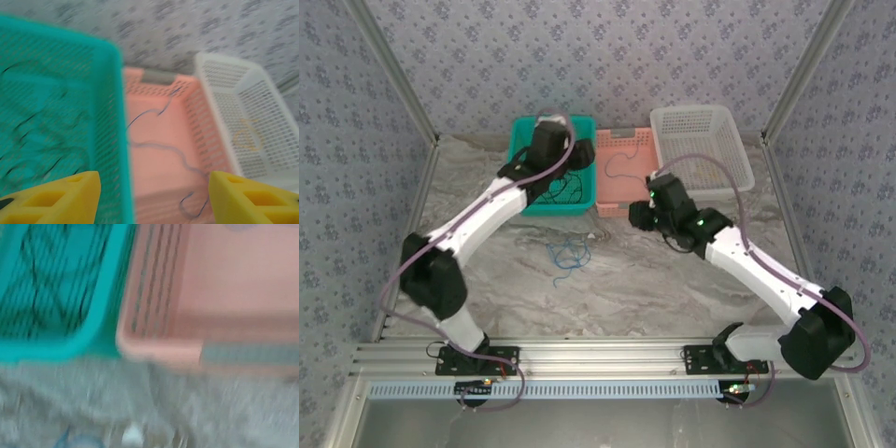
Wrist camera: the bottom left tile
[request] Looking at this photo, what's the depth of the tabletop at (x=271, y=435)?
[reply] The depth is 0.268m.
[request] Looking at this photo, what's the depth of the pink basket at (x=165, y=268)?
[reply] The depth is 0.328m.
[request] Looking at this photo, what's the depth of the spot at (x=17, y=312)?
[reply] The depth is 0.429m.
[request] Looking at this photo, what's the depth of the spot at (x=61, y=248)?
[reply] The depth is 0.441m.
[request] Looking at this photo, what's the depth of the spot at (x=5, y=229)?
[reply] The depth is 0.474m.
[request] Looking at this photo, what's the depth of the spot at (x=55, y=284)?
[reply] The depth is 0.422m.
